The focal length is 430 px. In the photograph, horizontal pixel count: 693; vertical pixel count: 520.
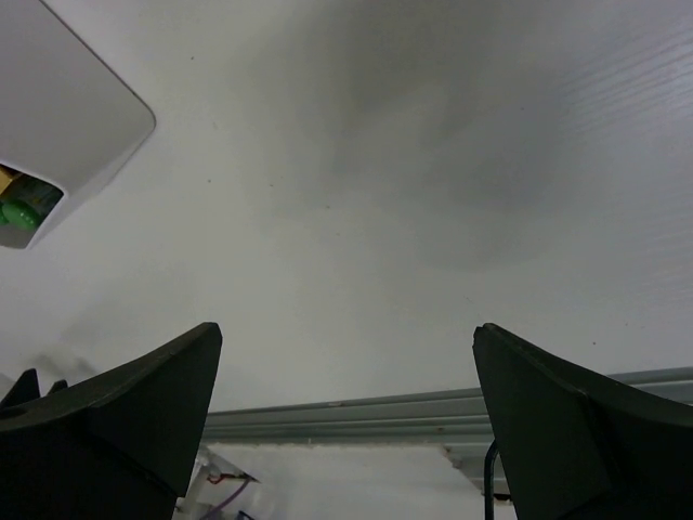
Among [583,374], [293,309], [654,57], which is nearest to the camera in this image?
[583,374]

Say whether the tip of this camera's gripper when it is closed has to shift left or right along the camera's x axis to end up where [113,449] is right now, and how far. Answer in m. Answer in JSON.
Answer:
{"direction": "left", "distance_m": 0.044}

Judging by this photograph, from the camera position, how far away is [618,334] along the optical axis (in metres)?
0.245

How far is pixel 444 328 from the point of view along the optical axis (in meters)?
0.291

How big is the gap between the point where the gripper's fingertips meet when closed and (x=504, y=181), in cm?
10.9

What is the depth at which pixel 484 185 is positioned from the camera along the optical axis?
20.5 cm

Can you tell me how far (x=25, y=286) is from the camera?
466 mm

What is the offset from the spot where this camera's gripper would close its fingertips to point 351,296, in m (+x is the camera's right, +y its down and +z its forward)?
(0.001, 0.000, 0.149)

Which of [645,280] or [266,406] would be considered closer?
[645,280]

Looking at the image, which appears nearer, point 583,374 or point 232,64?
point 583,374

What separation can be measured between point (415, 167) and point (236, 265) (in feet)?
0.539

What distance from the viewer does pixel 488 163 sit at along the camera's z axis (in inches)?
7.72

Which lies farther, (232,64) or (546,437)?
(232,64)

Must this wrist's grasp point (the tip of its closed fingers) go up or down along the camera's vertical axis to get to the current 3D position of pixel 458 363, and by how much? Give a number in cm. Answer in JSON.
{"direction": "down", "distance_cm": 5.1}

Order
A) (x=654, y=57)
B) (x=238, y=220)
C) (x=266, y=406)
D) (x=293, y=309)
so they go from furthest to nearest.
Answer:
(x=266, y=406)
(x=293, y=309)
(x=238, y=220)
(x=654, y=57)

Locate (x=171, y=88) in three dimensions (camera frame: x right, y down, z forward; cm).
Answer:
(-9.6, -9.3, 22.1)

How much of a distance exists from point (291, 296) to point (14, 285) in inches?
14.44

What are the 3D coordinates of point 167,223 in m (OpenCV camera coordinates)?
(-0.134, -0.030, 0.304)

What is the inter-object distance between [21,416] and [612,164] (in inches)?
8.23

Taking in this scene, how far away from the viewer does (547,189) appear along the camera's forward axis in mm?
196

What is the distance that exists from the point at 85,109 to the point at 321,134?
0.120 metres

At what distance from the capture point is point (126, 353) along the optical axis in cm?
51.5

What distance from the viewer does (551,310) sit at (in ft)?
0.815

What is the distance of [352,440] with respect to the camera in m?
0.463

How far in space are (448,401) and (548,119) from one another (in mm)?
249

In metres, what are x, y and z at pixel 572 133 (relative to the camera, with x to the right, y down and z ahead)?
(0.090, -0.055, 0.175)

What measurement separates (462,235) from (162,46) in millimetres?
179
